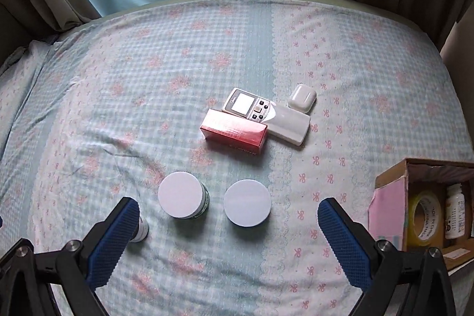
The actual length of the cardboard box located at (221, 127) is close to 10 cm.
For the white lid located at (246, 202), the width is 7 cm.
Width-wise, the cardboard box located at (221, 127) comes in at 5 cm.
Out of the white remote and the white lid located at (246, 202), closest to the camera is the white lid.
